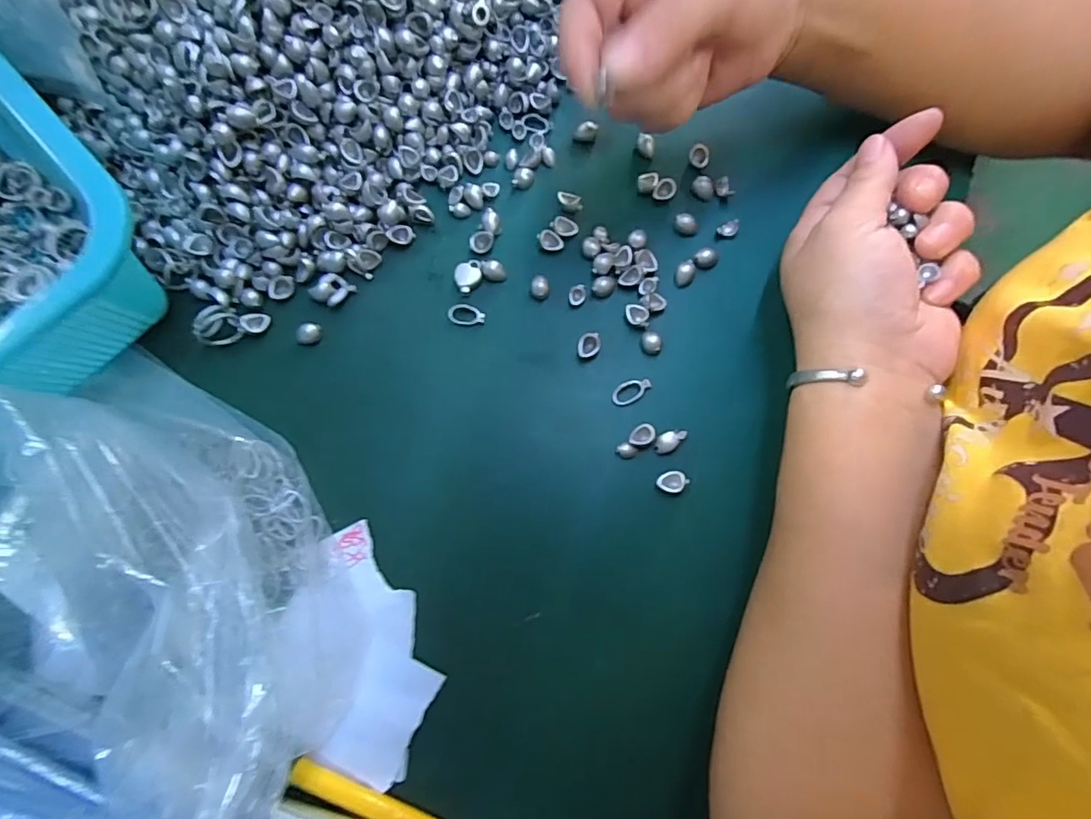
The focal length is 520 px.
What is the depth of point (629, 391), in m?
0.254
